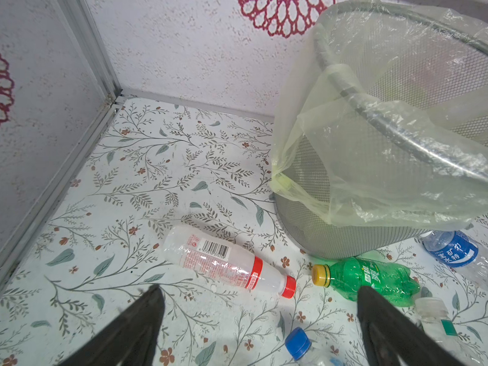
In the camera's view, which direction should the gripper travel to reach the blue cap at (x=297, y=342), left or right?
right
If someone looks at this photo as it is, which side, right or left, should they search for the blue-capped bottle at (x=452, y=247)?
right
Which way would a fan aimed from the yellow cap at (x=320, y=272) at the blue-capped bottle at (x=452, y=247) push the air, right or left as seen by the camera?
right
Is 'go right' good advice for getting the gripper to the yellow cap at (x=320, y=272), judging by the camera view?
yes
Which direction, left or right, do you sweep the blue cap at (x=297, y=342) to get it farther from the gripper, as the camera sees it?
right
